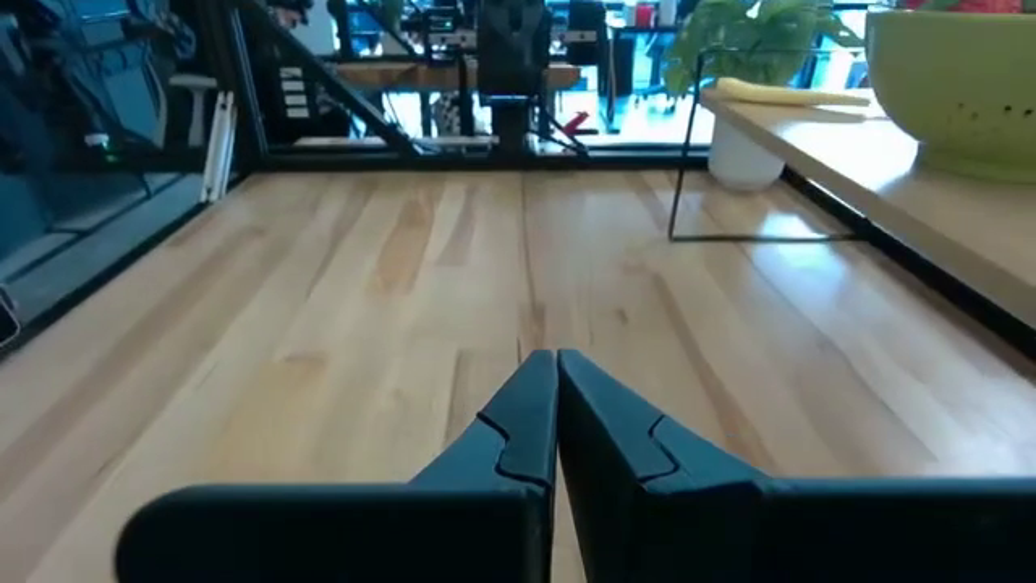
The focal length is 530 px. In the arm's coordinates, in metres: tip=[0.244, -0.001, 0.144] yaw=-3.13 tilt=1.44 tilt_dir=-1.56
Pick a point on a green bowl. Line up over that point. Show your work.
Green bowl: pixel (951, 59)
Spot straight below the gripper: below the image
Error right in the image ≈ 0.176 m
Error up in the image ≈ 0.151 m
Image right, in the arm's axes = (cos(yaw), sin(yaw)) = (cos(-3.13), sin(-3.13)) = (-1.000, -0.012)
Image up, in the arm's axes = (-sin(yaw), cos(yaw)) = (0.012, -1.000)
Move = error right × image right + error up × image up = 0.176 × (-1.000, -0.012) + 0.151 × (0.012, -1.000) = (-0.174, -0.153) m
Goal = tip + move = (0.244, -0.001) + (-0.174, -0.153) = (0.070, -0.154) m
Length of the move = √((-0.174)² + (-0.153)²) = 0.232 m
Lined up already (within 0.02 m)? 0.232 ≥ 0.02, so no
